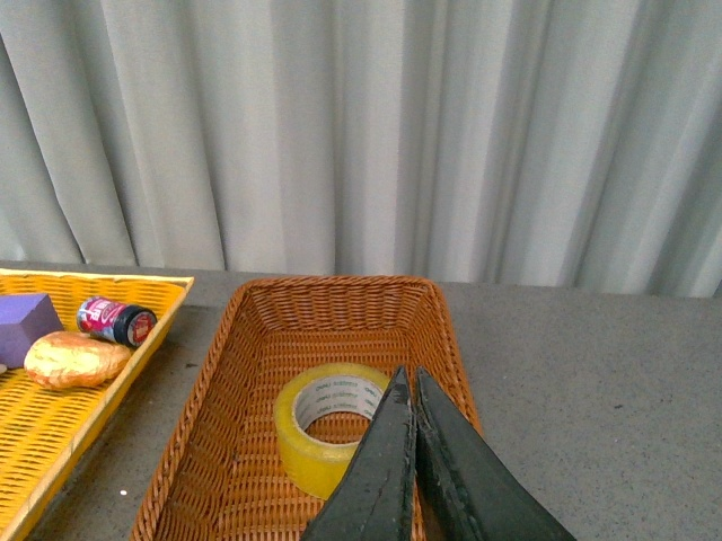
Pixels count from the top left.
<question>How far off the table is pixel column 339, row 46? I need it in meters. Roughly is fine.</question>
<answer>About 0.31 metres.</answer>
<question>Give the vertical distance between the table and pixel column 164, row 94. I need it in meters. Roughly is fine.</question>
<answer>About 0.26 metres.</answer>
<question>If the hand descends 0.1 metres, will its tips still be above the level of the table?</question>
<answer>Yes.</answer>
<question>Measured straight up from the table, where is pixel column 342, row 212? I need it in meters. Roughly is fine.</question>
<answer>About 0.09 metres.</answer>
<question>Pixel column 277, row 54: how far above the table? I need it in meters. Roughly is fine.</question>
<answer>About 0.30 metres.</answer>
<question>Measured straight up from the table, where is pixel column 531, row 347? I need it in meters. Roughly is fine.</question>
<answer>About 0.00 metres.</answer>
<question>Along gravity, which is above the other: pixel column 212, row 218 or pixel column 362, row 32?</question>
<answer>Pixel column 362, row 32.</answer>
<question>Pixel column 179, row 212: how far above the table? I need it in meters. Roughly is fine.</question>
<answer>About 0.10 metres.</answer>
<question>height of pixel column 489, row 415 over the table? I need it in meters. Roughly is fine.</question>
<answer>About 0.00 metres.</answer>
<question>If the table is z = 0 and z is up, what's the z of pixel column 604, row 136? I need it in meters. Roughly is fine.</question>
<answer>About 0.22 metres.</answer>
